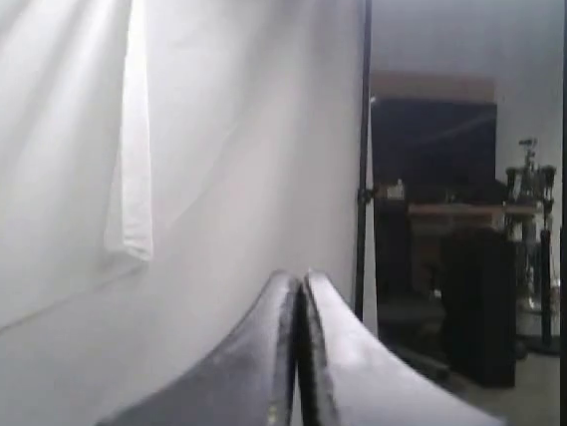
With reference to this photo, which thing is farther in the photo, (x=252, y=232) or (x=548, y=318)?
(x=548, y=318)

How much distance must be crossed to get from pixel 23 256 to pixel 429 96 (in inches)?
122.15

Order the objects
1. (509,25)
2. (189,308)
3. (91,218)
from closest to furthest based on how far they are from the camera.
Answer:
(91,218) → (189,308) → (509,25)

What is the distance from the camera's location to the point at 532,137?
3511mm

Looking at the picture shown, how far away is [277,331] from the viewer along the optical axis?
0.09 metres

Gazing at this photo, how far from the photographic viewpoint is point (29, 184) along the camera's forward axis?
2.881ft

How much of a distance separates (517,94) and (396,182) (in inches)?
43.04

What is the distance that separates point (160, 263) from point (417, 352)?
2.77 m

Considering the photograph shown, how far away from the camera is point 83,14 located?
842 millimetres

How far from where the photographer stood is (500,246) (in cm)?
341.2

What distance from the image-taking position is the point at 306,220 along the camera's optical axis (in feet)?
3.65

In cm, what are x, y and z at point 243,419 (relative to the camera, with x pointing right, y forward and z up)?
(-0.4, 5.6, -2.3)

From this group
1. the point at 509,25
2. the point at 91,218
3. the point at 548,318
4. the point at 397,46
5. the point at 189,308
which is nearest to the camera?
the point at 91,218

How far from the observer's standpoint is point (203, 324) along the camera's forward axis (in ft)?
3.39

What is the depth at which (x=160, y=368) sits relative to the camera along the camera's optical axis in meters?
1.01

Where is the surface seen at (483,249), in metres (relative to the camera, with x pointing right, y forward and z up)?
(1.387, 3.407, -0.254)

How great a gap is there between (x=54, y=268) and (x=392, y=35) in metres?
2.93

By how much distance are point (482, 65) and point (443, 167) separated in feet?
2.53

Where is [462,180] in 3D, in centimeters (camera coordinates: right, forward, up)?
(134.8, 367.4, 24.8)

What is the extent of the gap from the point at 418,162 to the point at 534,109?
3.022 feet

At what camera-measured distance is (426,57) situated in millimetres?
3367

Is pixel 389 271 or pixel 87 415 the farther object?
pixel 389 271

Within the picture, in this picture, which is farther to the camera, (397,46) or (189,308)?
(397,46)
